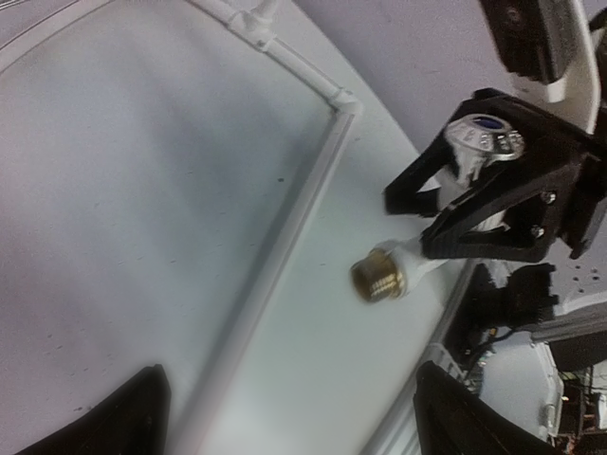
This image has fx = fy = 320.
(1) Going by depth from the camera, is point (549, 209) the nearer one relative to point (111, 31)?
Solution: Yes
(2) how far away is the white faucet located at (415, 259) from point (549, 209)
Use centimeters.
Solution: 7.1
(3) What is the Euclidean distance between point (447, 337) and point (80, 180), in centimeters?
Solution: 49.3
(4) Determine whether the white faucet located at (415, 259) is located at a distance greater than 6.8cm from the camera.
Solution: Yes
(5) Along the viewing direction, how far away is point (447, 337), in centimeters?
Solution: 41.2
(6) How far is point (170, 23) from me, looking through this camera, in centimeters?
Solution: 36.4
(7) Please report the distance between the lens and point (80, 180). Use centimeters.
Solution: 25.2
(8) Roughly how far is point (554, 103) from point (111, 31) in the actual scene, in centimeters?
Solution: 44.8
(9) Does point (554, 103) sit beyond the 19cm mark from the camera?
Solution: No
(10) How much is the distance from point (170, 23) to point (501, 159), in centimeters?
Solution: 43.5
